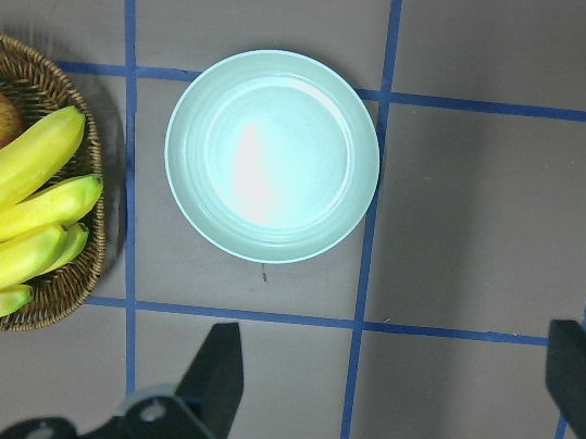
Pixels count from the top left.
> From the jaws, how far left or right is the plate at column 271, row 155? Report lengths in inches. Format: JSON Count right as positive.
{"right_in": -3.9}
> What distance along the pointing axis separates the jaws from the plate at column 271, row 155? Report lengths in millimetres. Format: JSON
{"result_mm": 329}
